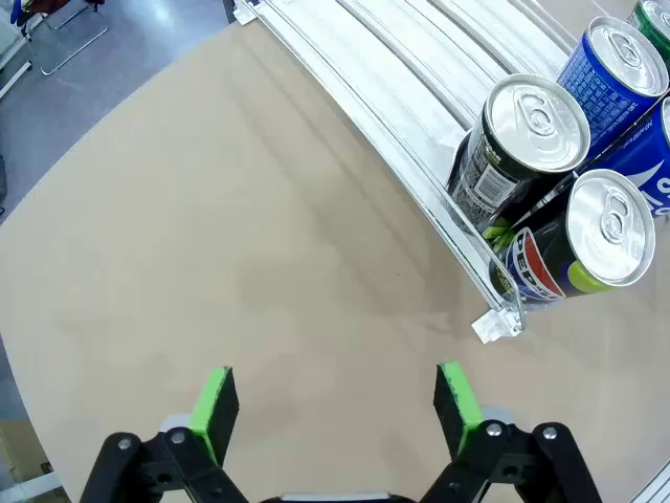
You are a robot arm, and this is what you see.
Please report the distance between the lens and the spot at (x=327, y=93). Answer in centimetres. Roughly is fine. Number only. 29
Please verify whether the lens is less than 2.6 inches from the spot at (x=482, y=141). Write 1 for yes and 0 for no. 0
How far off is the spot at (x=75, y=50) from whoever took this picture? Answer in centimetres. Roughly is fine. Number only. 156
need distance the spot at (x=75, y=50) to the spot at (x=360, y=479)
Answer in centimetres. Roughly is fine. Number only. 241
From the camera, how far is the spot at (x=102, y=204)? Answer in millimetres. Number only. 304
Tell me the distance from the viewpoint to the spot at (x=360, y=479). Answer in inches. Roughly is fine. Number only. 9
